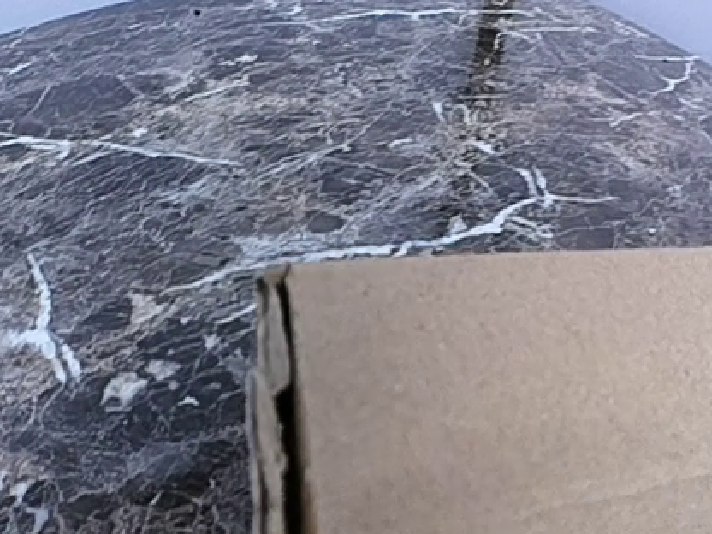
depth margin point <622, 144> over point <685, 295>:
0.27m
distance camera to point <21, 418>:
0.16m
far object point <466, 64> vs point <582, 240>:
point <466, 64>
point <130, 454> range from camera:
0.16m
point <704, 303> distance from lens:
0.07m
point <685, 295> → point <622, 144> length:
0.31m
